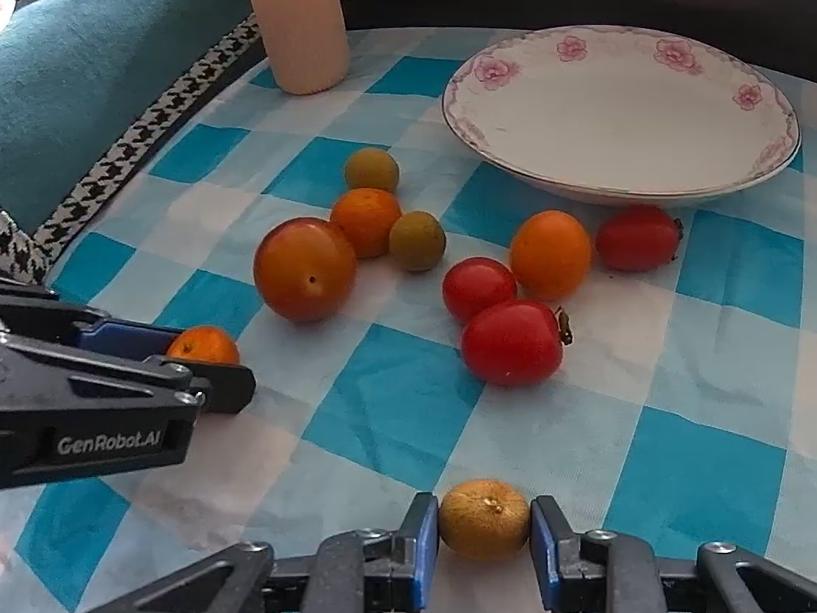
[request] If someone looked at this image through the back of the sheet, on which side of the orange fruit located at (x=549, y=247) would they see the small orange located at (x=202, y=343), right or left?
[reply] Right.
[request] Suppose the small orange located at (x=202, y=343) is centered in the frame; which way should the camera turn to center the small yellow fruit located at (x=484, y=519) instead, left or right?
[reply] Right.
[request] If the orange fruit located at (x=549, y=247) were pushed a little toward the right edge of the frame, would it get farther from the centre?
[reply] Yes.
